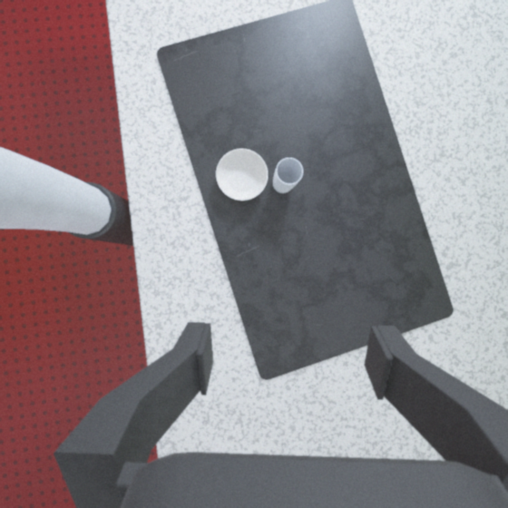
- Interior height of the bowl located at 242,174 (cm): 2.3
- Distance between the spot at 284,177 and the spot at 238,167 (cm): 7.9
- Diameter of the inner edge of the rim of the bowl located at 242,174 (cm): 7.9
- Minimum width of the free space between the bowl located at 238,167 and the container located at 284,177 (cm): 1.0
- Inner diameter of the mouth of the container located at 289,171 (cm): 3.7
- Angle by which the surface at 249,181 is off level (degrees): 0
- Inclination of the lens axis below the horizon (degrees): 87
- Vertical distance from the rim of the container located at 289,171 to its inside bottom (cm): 6.6
